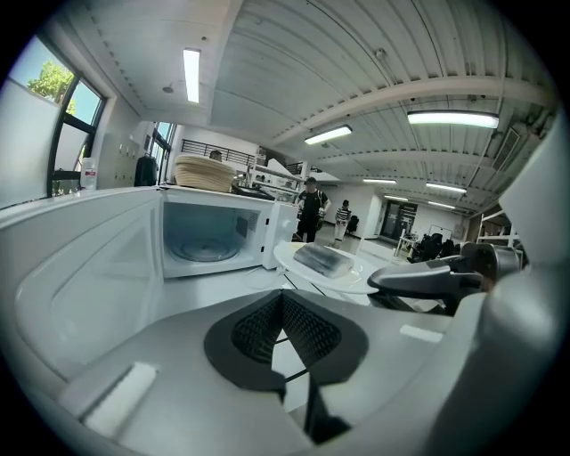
Input: In this image, which is closer: pixel 326,187 or pixel 333,130? Tell me briefly.
Output: Pixel 333,130 sits closer.
Input: Say which is nearer to the lens: pixel 174,157 or pixel 219,111. Tell me briefly.
Output: It looks like pixel 219,111 is nearer.
Input: Find the real distance, not the image one, between pixel 174,157 and pixel 333,130. Tell me briefly.
Output: About 15.2 feet, straight-line.
Input: Let me know the depth of pixel 341,124. Tell me briefly.
Output: It's roughly 7.2 feet from the lens.
Input: What distance separates pixel 256,268 from the camera? Tell me briefly.
Output: Pixel 256,268 sits about 1.6 feet away.
Input: Tell me how far into the scene pixel 236,159 sits, measured from the camera. Tell me briefly.
Output: Somewhere near 13.1 feet.
Input: Pixel 256,268 to pixel 326,187, how far? Tell me briefly.
Output: 19.9 feet
Input: Any idea how far pixel 341,124 is from pixel 236,159? Tell me briefly.
Output: 10.6 feet or so.
